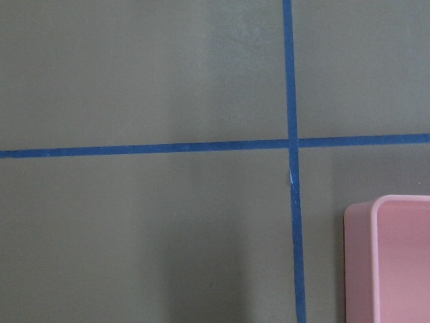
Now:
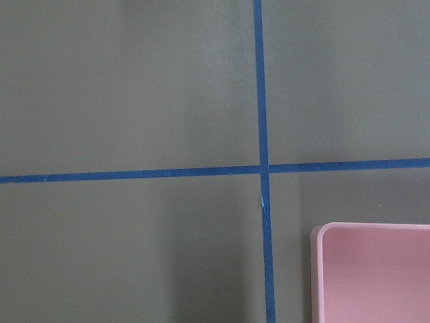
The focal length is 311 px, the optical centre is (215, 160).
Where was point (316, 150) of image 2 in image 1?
[350, 123]
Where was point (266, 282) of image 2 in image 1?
[295, 266]
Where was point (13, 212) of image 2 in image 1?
[11, 191]
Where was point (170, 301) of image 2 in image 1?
[189, 287]
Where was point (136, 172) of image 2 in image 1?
[151, 146]
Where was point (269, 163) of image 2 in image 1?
[299, 136]
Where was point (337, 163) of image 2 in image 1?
[373, 137]
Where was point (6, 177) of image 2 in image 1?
[3, 152]
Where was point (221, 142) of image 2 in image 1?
[245, 114]
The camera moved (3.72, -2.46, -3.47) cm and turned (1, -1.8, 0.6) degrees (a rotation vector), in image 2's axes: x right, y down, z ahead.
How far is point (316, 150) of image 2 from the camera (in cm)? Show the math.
In image 1: (350, 123)
Lens distortion: small
With the camera's turn undone = (350, 123) rotated by (-1, 1.8, -0.6) degrees = (361, 127)
Parallax in x = 361 - 316 = 45 px
Pixels from centre = 361 - 215 = 146 px
Depth = (focal length * move right - pixels from centre * move ahead) / parallax = (311 * 3.72 - 146 * (-3.47)) / 45 = (1156.92 - (-506.62)) / 45 = 1663.54 / 45 = 37.0 cm
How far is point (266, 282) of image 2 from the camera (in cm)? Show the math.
In image 1: (295, 266)
Lens distortion: small
With the camera's turn undone = (295, 266) rotated by (-1, 1.8, -0.6) degrees = (307, 272)
Parallax in x = 307 - 266 = 41 px
Pixels from centre = 307 - 215 = 92 px
Depth = (focal length * move right - pixels from centre * move ahead) / parallax = (311 * 3.72 - 92 * (-3.47)) / 41 = (1156.92 - (-319.24)) / 41 = 1476.16 / 41 = 36.0 cm
